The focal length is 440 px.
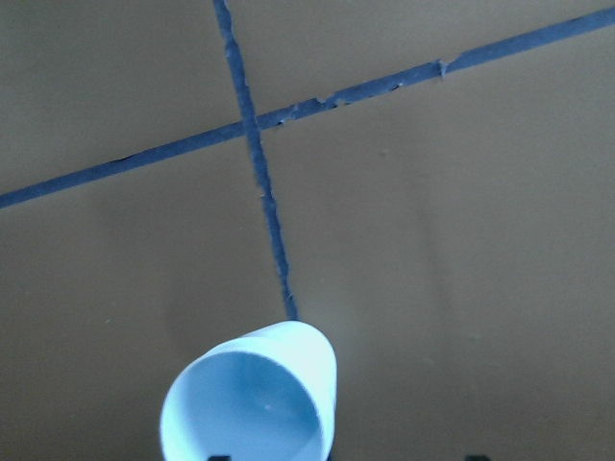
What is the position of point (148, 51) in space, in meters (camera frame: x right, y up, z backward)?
(-0.111, 0.123, -0.308)

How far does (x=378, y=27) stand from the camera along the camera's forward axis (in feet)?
0.914

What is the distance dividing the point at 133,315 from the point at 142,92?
0.157 m

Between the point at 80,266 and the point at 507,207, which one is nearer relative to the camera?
the point at 507,207

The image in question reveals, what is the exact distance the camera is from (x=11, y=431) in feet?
1.103

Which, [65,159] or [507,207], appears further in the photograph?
[65,159]

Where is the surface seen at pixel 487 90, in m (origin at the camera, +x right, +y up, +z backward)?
(0.108, 0.083, -0.268)

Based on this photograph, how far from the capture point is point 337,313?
11.34 inches

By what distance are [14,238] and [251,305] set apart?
189 mm

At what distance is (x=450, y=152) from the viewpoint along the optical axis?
0.272 metres

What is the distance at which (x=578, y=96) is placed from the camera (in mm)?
259

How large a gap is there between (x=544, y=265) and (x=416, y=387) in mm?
108

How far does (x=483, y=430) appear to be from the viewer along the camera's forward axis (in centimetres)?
27.3

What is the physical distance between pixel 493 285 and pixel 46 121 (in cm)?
32.8

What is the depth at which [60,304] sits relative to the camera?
32.6 centimetres

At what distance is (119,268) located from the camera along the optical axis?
31.6 cm

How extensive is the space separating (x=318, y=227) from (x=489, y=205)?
0.347 feet

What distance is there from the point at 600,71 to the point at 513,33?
0.054m

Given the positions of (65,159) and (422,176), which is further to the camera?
(65,159)

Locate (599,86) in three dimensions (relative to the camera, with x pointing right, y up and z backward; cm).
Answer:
(16.8, 8.2, -25.6)

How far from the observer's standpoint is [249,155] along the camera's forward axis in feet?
0.972
